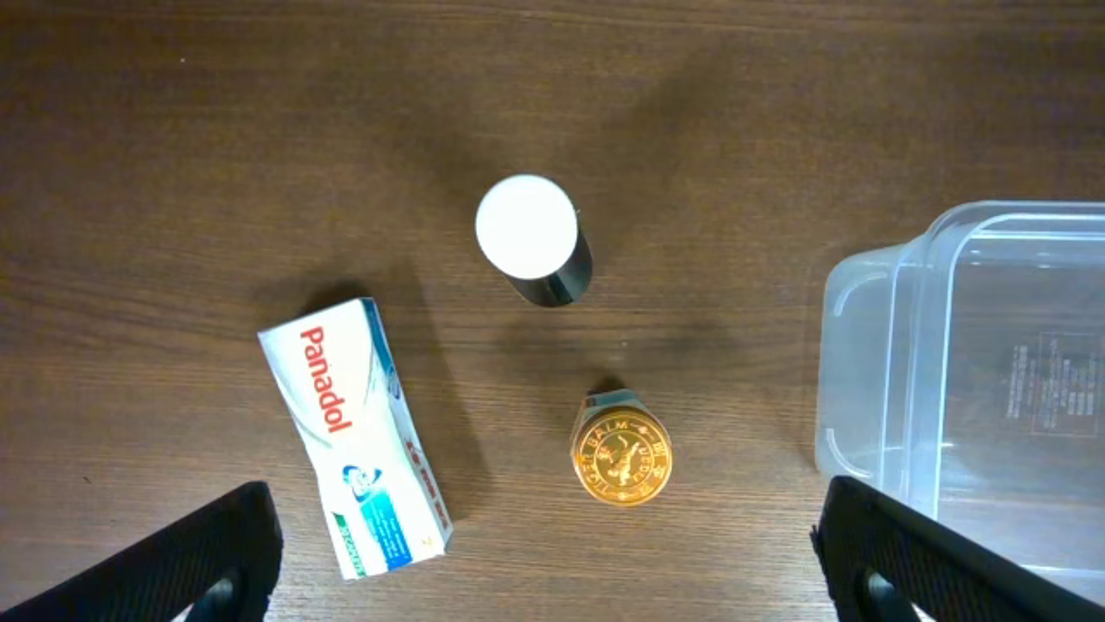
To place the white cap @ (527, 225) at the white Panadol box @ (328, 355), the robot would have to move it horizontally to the left in the image.
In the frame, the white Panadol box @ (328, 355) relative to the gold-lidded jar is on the left.
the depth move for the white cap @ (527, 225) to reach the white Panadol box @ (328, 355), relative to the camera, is farther
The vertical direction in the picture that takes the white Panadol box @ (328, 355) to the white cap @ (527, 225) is up.
